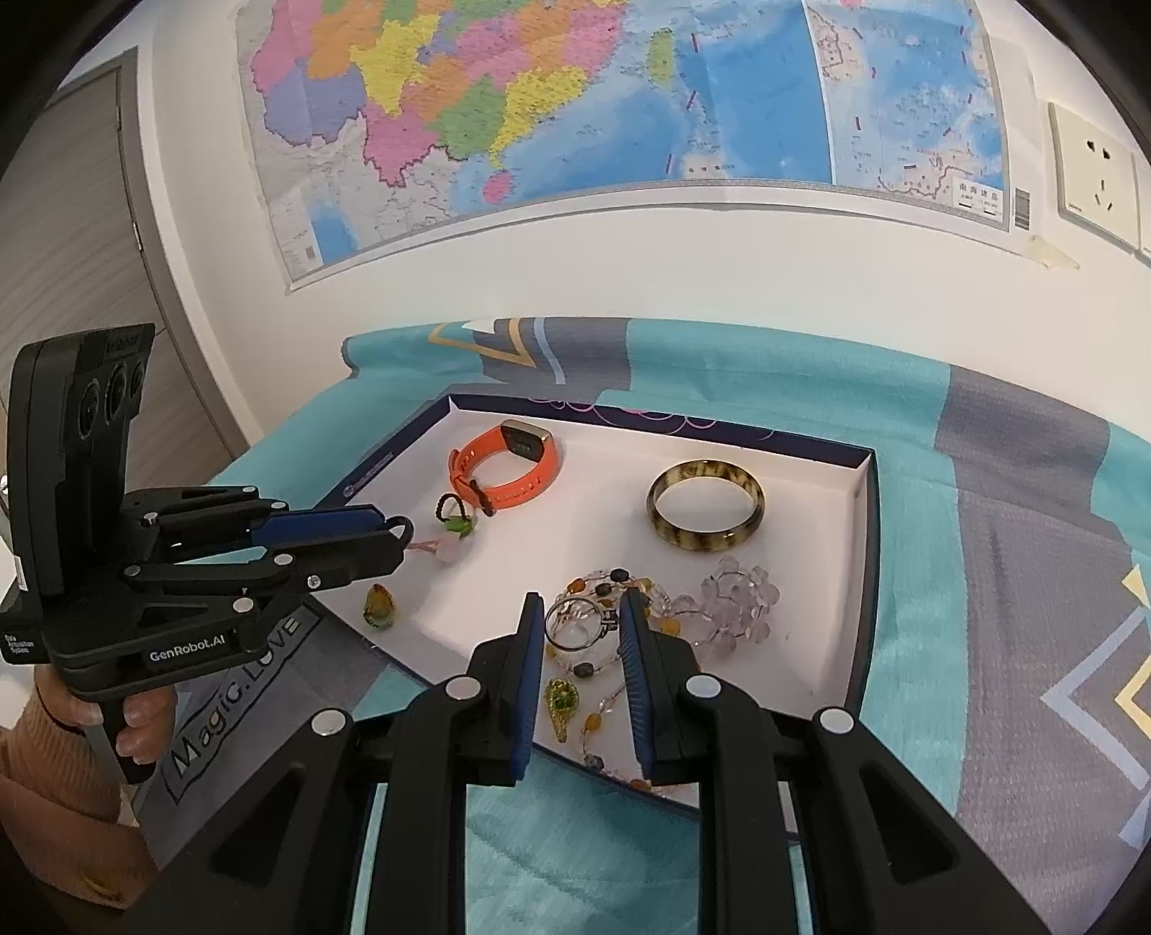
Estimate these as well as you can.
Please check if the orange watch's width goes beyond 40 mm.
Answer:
Yes.
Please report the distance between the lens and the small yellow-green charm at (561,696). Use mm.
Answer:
159 mm.
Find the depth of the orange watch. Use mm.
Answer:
273 mm.
